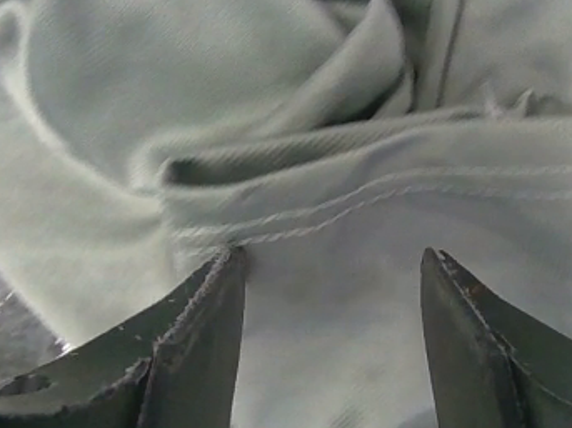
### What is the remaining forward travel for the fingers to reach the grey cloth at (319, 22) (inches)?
1.9 in

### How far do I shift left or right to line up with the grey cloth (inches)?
0.1 in left

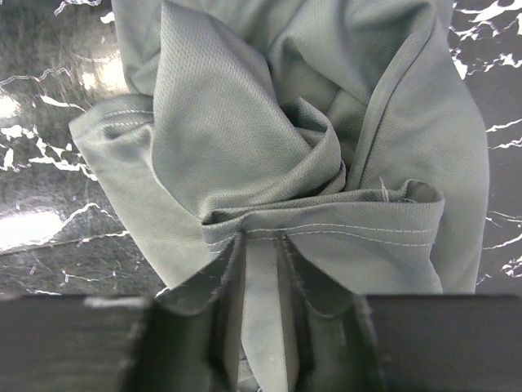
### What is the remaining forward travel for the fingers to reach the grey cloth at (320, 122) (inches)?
1.7 in

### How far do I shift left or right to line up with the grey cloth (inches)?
1.1 in right

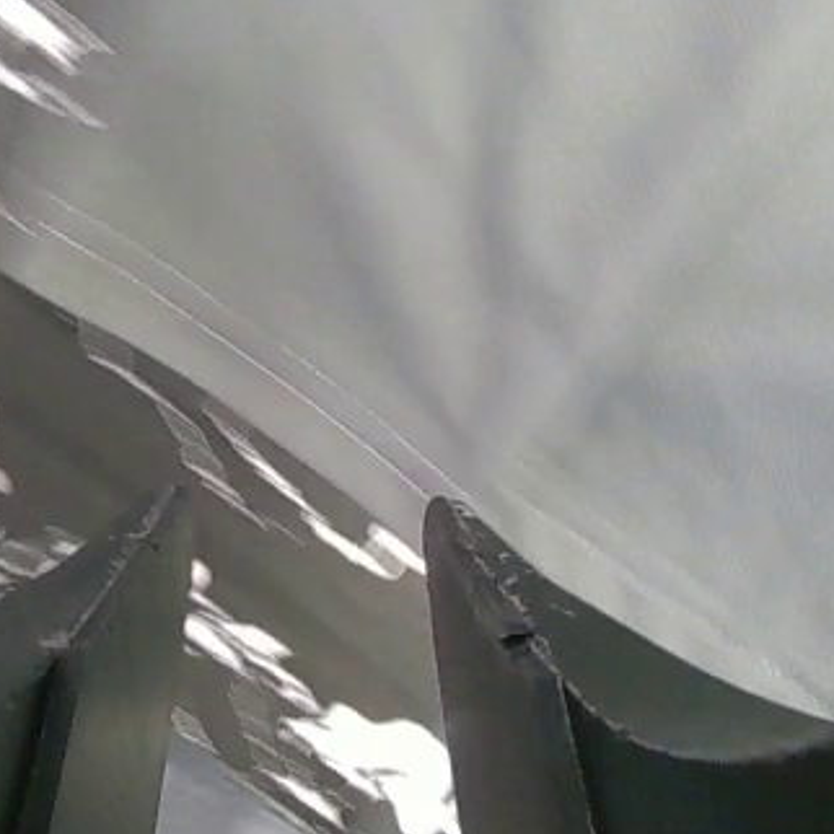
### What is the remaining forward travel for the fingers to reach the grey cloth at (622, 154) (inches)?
3.4 in

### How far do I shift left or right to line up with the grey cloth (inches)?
2.4 in right

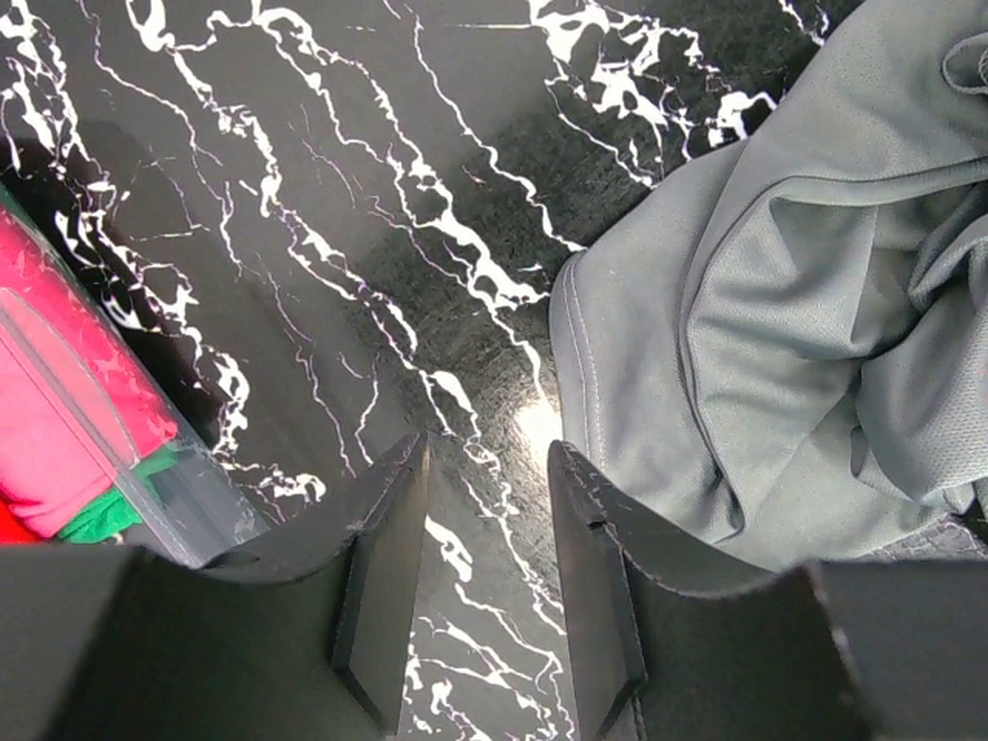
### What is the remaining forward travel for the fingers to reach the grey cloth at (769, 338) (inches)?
3.5 in

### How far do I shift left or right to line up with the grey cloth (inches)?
4.4 in right

